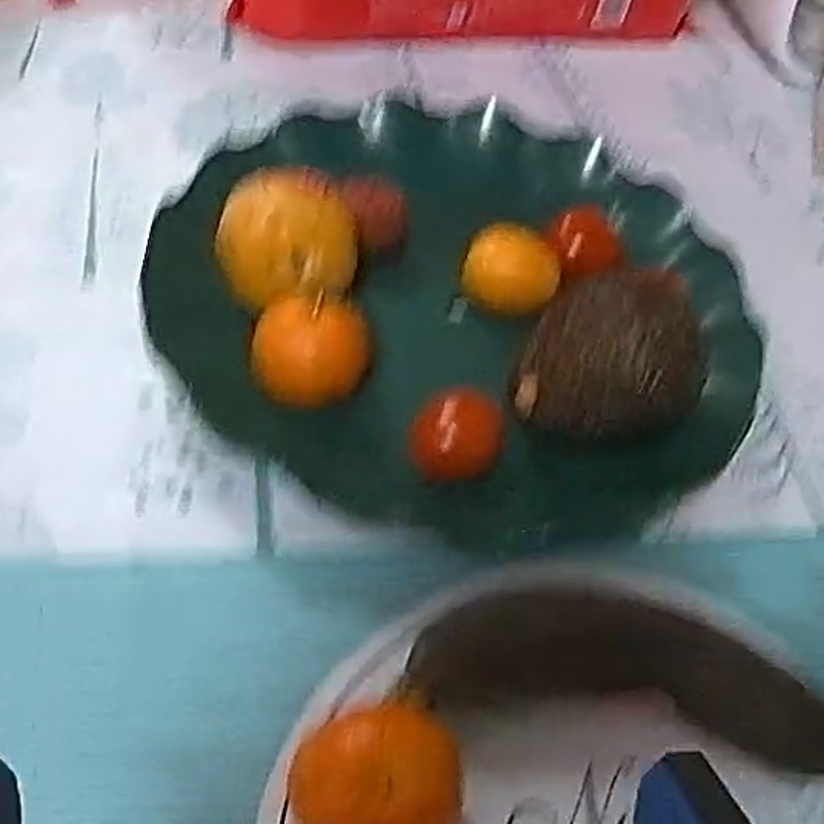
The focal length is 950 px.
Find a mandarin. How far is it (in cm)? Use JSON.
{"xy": [377, 784], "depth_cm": 23.0}
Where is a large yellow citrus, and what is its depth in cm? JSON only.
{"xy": [285, 239], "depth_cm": 32.3}
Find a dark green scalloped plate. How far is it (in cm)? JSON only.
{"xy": [723, 400], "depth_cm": 32.6}
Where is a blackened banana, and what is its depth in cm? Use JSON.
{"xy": [631, 669], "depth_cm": 26.1}
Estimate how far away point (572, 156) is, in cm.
40.3
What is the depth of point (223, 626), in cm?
29.2
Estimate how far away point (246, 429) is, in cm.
30.6
